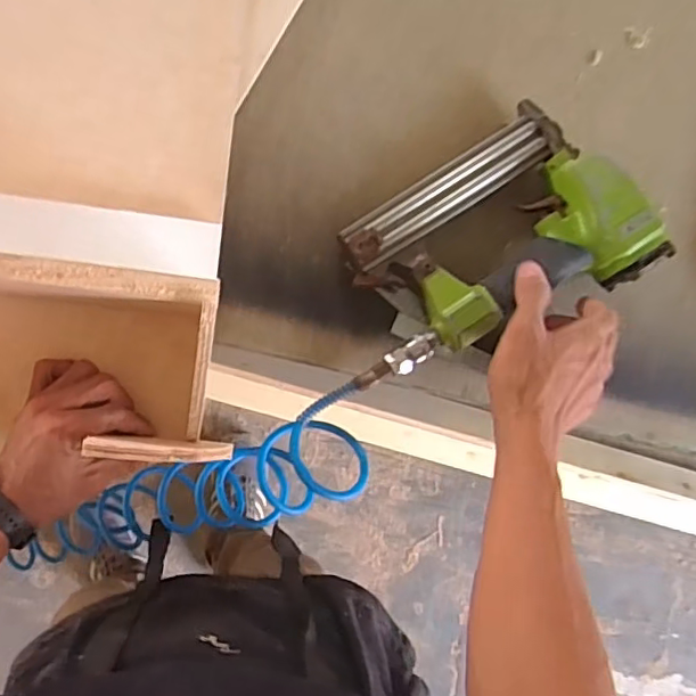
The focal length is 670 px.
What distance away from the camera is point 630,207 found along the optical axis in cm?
56.3

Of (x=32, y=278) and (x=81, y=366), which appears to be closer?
(x=32, y=278)

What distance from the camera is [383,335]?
22.92 inches

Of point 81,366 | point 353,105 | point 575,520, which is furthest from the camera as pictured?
point 575,520

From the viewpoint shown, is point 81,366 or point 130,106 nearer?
point 81,366

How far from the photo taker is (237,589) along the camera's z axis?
553mm

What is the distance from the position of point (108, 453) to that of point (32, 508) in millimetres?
81

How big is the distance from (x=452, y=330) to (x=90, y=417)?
0.288 metres

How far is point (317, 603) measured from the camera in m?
0.503

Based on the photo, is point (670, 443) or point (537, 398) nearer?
point (537, 398)

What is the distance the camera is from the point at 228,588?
0.555 m

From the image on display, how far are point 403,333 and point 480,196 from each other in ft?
0.420

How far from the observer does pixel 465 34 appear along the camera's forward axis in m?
0.617

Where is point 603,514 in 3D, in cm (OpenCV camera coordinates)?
(52.0, 35.2, 145.0)

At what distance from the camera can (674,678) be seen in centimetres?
151.4

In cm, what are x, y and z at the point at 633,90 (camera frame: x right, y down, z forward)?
(24.5, -22.3, 64.8)

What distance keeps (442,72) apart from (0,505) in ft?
1.643

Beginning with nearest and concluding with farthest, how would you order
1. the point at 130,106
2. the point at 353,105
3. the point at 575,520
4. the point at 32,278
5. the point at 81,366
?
the point at 32,278 → the point at 81,366 → the point at 130,106 → the point at 353,105 → the point at 575,520

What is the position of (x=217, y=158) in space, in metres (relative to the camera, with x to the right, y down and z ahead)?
(-0.108, -0.150, 0.540)

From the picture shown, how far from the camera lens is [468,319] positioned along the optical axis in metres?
0.553

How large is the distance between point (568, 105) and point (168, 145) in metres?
0.351

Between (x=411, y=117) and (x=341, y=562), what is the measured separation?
97.3cm

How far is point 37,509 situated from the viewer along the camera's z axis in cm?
43.6
